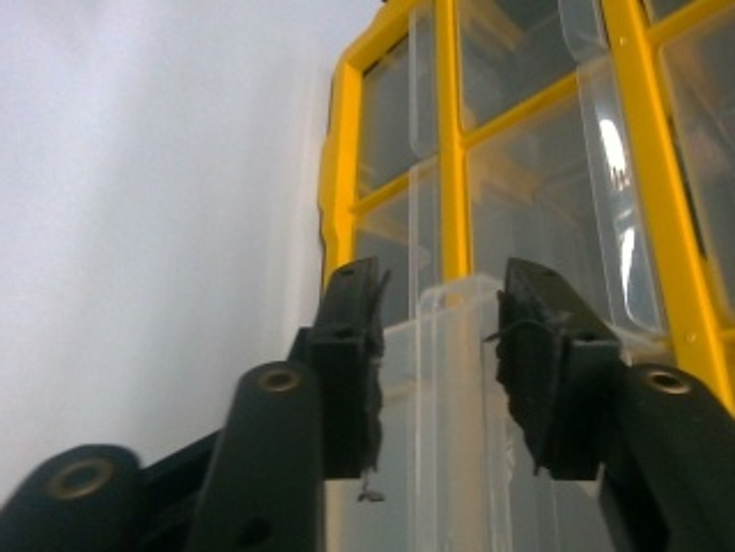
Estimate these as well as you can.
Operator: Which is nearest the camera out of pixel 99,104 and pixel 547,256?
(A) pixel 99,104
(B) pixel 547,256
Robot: B
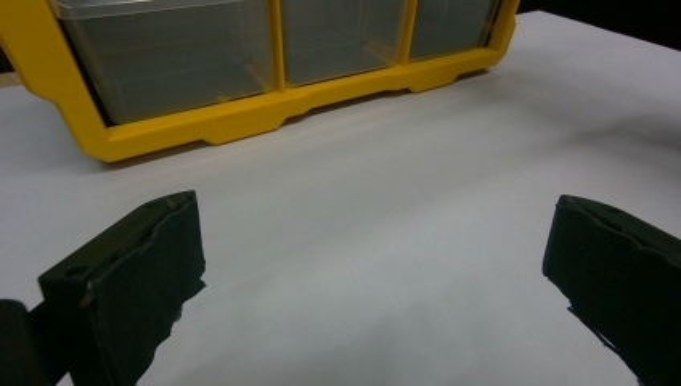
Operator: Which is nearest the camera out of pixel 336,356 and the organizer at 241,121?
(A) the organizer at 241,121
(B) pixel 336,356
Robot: B
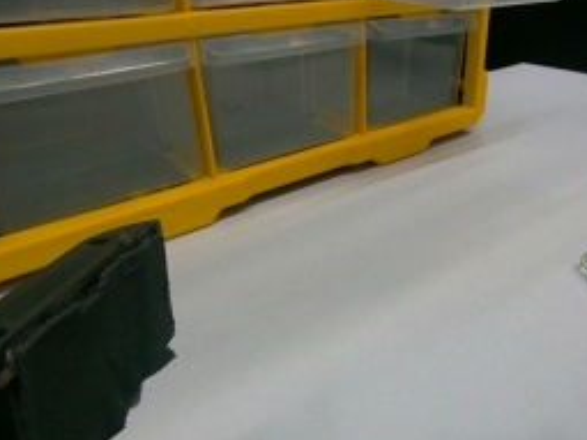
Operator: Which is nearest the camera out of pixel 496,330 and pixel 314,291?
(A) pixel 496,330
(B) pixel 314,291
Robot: A
